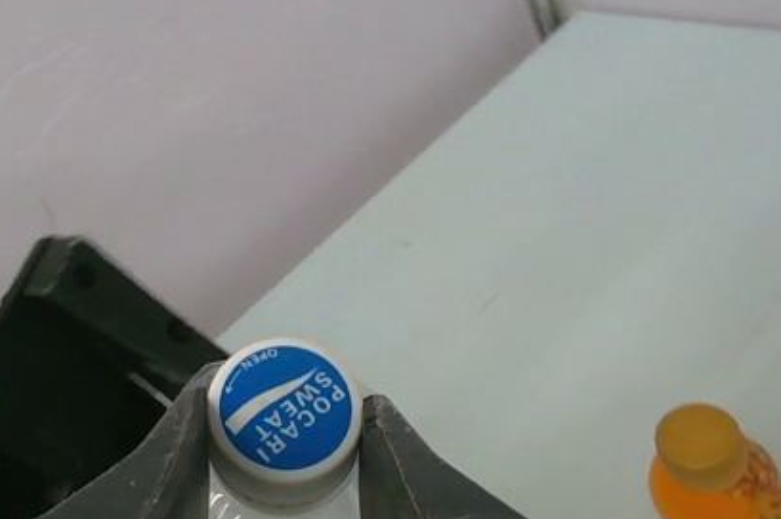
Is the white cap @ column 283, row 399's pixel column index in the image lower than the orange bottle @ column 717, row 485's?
yes
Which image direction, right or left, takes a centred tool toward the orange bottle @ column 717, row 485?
right
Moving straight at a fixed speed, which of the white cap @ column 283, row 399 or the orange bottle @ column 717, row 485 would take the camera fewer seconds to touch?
the white cap
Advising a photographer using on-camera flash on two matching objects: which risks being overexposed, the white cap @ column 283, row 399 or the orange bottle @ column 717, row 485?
the white cap
